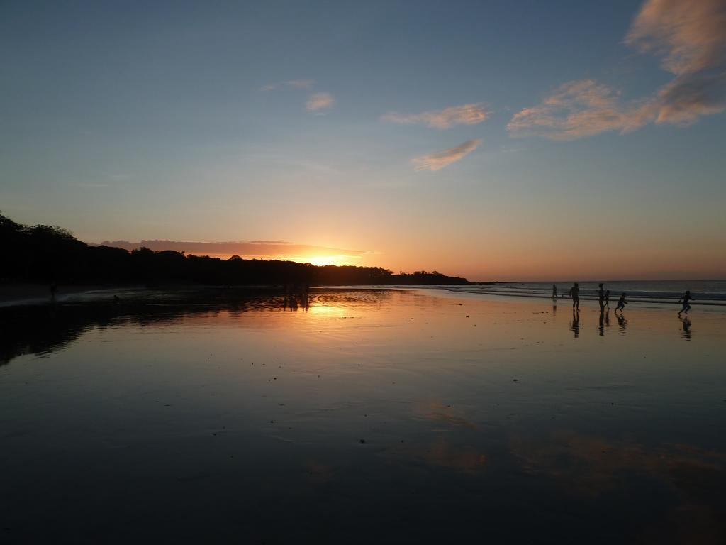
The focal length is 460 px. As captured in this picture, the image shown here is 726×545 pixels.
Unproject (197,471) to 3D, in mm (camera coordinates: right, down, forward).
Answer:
(-2521, 3029, 7043)

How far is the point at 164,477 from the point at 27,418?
4832mm

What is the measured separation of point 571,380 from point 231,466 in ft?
32.1

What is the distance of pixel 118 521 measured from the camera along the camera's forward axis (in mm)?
5645

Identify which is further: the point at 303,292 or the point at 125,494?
the point at 303,292

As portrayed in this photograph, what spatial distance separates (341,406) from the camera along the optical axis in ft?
34.3

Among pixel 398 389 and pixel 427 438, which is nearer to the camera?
pixel 427 438

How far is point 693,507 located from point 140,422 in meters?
9.45

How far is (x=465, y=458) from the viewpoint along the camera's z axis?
7.52m

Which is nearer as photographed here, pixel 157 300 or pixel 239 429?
pixel 239 429

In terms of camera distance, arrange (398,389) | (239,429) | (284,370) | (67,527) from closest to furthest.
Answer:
(67,527)
(239,429)
(398,389)
(284,370)

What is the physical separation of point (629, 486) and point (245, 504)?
5372 mm

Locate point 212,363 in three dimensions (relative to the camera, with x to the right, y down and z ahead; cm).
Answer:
(-501, 303, 1538)

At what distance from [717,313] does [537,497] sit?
3972 centimetres

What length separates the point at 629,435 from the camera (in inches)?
339

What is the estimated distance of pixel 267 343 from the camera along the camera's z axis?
2008cm

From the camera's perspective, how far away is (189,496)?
20.6ft

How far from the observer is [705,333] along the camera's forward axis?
23328 millimetres

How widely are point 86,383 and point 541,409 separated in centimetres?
1174

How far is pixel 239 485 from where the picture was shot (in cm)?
659

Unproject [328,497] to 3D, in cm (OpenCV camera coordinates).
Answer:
(-47, 305, 627)

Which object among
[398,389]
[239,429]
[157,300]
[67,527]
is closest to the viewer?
[67,527]

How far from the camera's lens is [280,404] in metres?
10.6
